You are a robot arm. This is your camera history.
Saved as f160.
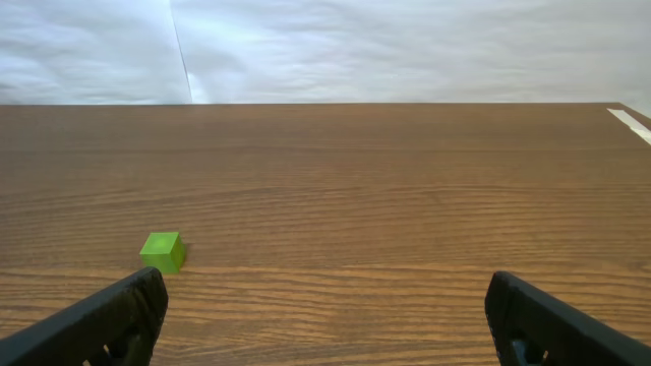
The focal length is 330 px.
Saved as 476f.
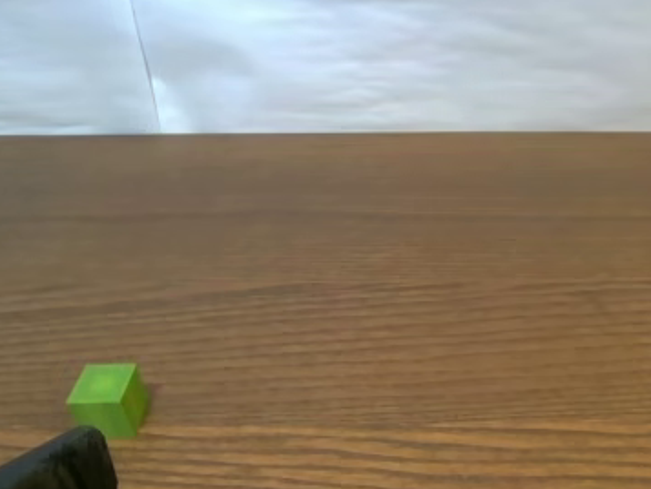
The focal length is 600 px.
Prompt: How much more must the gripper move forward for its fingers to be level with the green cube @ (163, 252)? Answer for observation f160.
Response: 15.0 cm.

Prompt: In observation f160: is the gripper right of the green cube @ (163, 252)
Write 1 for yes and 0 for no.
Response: 1

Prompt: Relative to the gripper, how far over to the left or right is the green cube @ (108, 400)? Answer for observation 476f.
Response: Left by 14.2 cm.

